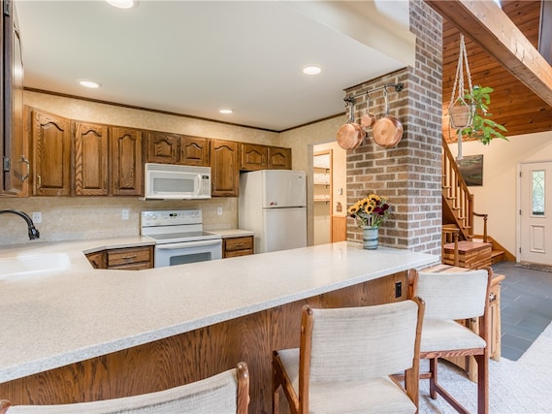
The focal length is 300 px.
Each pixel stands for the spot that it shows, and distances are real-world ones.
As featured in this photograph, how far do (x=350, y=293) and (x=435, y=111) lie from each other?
1.81 meters

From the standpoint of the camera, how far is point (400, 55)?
2.26 metres

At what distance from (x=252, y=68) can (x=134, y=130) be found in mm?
1616

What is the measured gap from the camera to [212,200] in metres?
4.18

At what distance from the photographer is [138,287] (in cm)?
140

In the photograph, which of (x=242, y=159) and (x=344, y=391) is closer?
(x=344, y=391)

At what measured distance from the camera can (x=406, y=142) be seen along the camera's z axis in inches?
93.3

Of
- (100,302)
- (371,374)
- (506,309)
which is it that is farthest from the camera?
(506,309)

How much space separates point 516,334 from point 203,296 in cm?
325

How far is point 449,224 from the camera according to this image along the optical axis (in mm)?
4370

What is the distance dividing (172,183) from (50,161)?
1111 mm

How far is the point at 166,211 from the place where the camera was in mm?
3711

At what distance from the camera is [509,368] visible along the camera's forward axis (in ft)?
7.75

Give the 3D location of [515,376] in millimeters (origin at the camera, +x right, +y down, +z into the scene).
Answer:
(1803, 1277, 2259)

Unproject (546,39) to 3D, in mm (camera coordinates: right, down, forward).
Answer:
(3600, -2232, 3986)

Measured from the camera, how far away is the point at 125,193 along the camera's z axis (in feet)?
10.7

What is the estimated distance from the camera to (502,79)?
204 inches

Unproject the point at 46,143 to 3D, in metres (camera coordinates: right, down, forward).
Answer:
(-2.06, -0.57, 2.76)

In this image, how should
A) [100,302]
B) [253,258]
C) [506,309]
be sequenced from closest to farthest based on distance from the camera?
[100,302] → [253,258] → [506,309]

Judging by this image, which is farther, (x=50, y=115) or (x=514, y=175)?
(x=514, y=175)

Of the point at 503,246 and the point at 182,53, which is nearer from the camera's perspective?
the point at 182,53

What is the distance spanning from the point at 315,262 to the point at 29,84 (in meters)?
3.07

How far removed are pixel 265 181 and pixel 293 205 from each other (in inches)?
20.9
